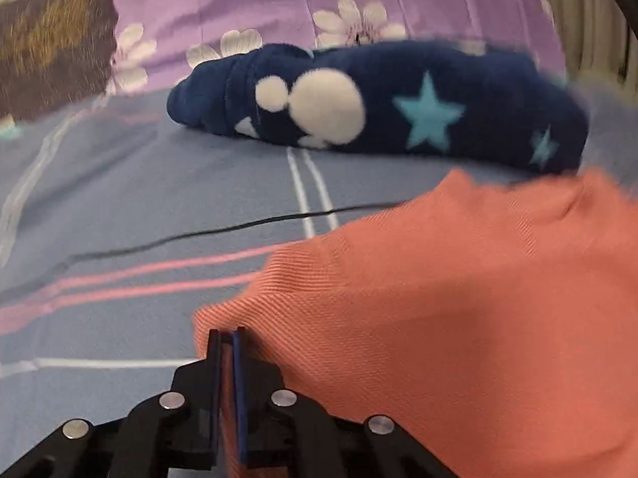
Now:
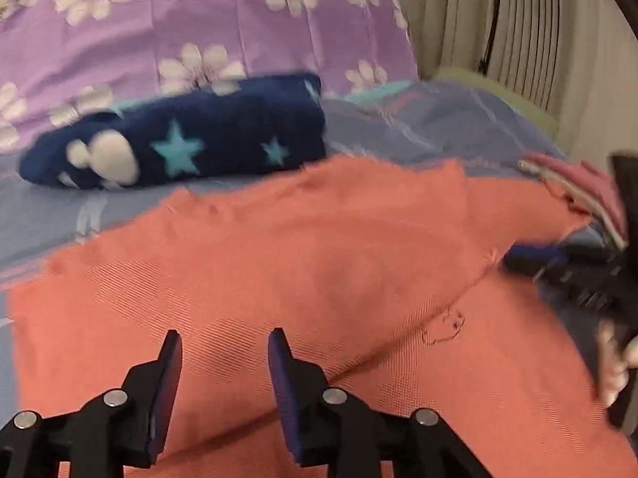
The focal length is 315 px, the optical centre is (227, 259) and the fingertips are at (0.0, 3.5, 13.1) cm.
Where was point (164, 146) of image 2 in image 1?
[412, 104]
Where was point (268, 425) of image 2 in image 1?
out of view
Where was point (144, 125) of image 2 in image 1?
[371, 72]
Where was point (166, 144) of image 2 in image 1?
[415, 103]
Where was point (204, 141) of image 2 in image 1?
[465, 110]
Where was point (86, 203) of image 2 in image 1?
[289, 164]
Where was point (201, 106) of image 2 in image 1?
[456, 60]
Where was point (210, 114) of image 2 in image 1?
[464, 75]
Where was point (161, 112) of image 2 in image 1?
[396, 59]
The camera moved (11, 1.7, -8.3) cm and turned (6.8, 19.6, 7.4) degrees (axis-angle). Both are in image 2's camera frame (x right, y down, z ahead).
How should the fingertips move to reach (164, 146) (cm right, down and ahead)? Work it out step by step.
In image 1: (412, 104)
Lens distortion: too large to triangulate
Depth by eye ~ 29.7 cm
Right of the camera ~ -6.3 cm
Down from the camera ~ -11.4 cm
Offset = (right, down, depth) - fingertips = (-6.3, -11.4, 29.7) - (0.0, 3.5, 13.1) = (-6.3, -14.9, 16.6) cm
If I closed now, would that point be between the fingertips? no
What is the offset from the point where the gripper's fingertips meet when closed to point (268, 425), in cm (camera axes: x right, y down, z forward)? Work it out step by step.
In image 1: out of view, so can't triangulate
Depth by eye ~ 13.6 cm
Right of the camera ~ 1.9 cm
Down from the camera ~ 8.0 cm
Offset = (right, down, depth) - fingertips = (1.9, 8.0, 13.6) - (0.0, 3.5, 13.1) = (1.9, 4.5, 0.5) cm
If I closed now, would that point be between the fingertips? no
